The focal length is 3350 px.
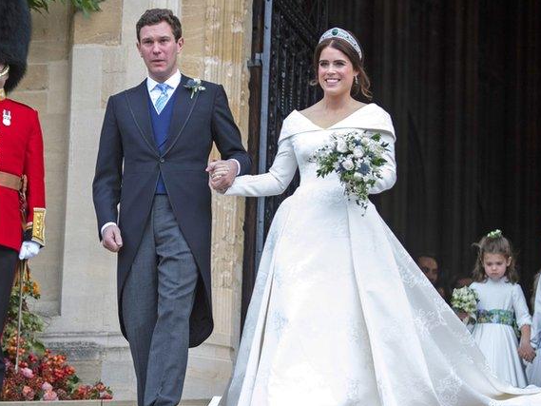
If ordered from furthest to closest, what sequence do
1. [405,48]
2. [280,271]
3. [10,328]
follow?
1. [405,48]
2. [10,328]
3. [280,271]

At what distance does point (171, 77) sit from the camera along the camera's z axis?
46.3 ft

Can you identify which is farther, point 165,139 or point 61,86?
point 61,86

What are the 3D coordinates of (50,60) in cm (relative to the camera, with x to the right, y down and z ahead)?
(-149, -97, 2277)

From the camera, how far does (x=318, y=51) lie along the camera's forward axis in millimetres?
14190

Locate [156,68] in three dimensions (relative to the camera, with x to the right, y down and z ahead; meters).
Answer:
(-0.47, -0.56, 13.95)

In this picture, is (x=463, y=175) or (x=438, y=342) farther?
(x=463, y=175)

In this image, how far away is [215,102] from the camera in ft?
46.3

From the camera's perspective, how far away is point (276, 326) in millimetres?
13217

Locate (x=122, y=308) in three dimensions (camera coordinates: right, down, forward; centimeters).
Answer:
(-60, 43, 1355)

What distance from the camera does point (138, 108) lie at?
552 inches

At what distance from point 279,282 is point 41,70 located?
9536 millimetres

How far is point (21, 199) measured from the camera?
665 inches

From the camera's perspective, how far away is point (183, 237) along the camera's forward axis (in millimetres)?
13492

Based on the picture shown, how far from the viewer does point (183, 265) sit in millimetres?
13398

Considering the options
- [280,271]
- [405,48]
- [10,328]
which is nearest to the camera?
[280,271]

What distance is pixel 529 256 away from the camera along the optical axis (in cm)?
4816

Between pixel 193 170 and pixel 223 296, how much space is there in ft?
26.5

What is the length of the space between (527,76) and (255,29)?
26.5m

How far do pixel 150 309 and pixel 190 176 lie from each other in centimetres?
65

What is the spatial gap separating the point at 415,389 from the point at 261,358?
2.29 feet

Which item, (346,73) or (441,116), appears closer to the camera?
(346,73)

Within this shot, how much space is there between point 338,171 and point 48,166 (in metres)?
8.93
